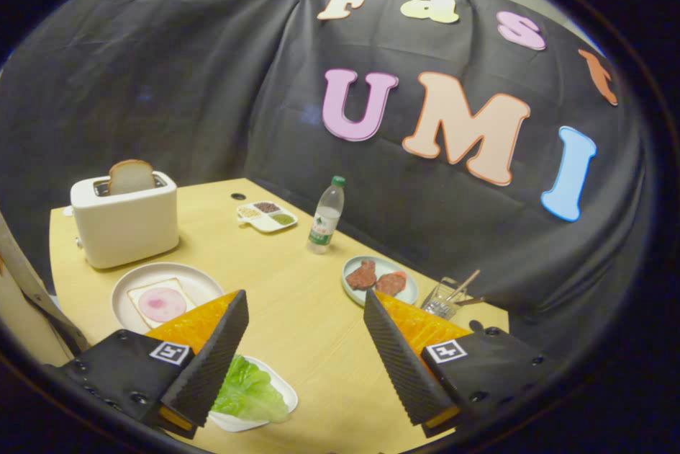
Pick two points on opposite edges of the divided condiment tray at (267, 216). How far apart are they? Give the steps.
Actual size ≈ 18.2 cm
Edge pixels: (237, 217), (296, 217)
Apparent size = 296 - 237 = 59 px
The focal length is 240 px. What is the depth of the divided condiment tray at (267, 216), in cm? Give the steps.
Distance = focal length × actual size / apparent size = 240 × 18.2 / 59 = 74.0 cm
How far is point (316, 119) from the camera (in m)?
0.854
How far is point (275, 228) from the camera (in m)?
0.650
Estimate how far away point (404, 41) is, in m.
0.569
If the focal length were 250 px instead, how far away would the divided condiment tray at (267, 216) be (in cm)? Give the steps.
Distance = focal length × actual size / apparent size = 250 × 18.2 / 59 = 77.1 cm
